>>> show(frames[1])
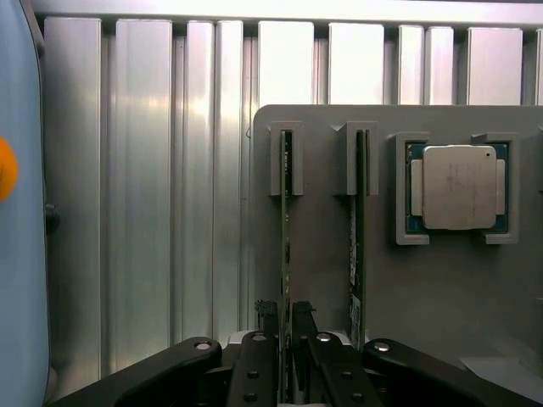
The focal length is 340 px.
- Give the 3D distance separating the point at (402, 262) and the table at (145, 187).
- 14.9 centimeters
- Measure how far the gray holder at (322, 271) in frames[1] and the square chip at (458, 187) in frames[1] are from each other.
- 8.2 centimeters
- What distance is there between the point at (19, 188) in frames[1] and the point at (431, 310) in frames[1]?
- 21.5 centimeters
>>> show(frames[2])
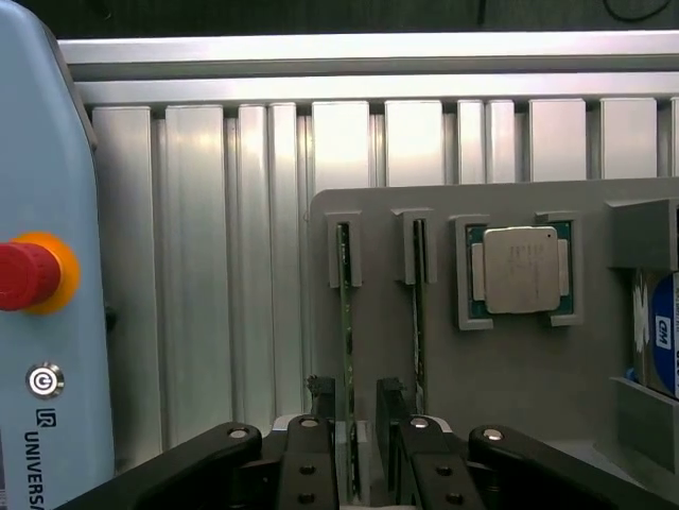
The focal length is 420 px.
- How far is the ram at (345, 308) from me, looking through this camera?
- 20.5 centimeters
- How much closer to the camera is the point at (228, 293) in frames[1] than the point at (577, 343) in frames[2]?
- 3.3 centimeters
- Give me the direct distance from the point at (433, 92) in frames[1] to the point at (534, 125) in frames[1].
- 5.7 centimeters
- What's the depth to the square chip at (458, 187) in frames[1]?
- 16.8 centimeters
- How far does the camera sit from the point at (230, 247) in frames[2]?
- 23.1 centimeters
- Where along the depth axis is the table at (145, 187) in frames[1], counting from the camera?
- 18.8 centimeters
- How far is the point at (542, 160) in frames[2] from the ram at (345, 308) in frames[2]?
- 13.6 centimeters
